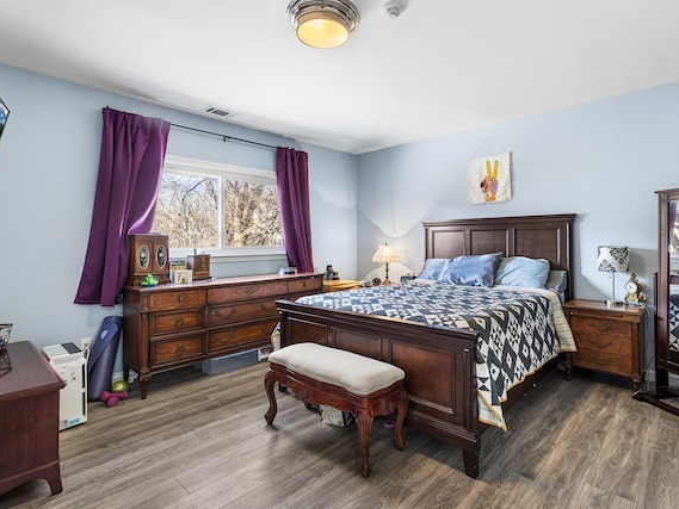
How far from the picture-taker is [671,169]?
2.97 meters

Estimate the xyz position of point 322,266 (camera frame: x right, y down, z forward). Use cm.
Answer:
(-22, 16, 503)

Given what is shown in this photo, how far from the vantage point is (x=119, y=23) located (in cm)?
222

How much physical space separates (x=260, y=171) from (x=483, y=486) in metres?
3.66

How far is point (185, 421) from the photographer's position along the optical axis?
260 centimetres

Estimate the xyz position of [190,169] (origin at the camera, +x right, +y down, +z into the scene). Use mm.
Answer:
(-1507, -860, 3814)

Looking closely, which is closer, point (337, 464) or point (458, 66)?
point (337, 464)

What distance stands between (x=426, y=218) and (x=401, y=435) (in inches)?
119

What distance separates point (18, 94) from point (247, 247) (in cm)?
225

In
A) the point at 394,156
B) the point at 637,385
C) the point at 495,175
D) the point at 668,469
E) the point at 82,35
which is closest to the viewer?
the point at 668,469

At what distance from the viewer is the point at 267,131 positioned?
172 inches

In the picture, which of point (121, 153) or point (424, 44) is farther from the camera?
point (121, 153)

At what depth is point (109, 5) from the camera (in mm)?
2056

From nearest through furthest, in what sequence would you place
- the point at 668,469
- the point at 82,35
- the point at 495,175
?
the point at 668,469 < the point at 82,35 < the point at 495,175

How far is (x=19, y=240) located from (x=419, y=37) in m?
3.20

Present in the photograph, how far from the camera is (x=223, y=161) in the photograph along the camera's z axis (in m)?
4.02

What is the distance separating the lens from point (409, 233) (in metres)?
4.83

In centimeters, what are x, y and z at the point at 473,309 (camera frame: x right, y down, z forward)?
(90, 37, 245)

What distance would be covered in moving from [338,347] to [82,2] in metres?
2.52

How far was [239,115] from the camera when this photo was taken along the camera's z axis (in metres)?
3.78

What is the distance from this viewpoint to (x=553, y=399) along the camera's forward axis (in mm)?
2793

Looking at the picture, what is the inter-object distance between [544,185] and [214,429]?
145 inches

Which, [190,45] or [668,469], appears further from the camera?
[190,45]
